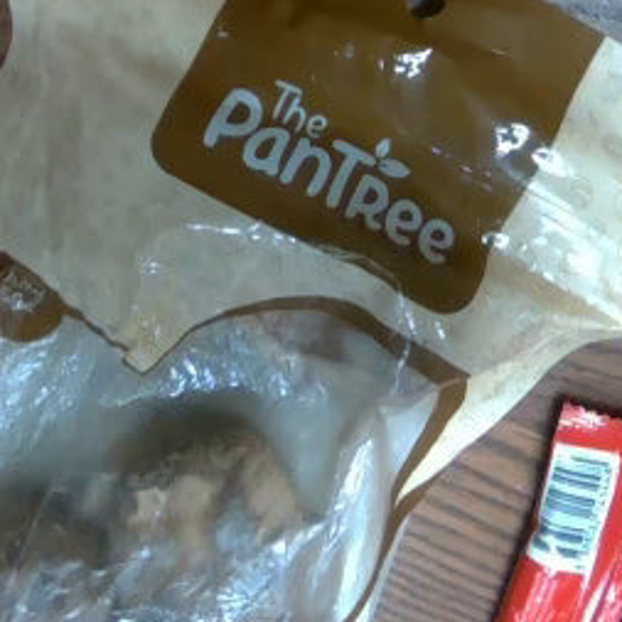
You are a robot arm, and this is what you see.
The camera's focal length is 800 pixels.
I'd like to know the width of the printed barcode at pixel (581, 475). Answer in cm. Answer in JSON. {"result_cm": 1.5}
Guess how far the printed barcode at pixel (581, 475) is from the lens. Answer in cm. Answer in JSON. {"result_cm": 18.9}
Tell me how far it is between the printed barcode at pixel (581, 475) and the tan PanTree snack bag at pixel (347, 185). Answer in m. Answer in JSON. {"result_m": 0.096}
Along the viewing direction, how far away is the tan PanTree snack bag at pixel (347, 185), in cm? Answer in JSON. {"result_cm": 15.4}
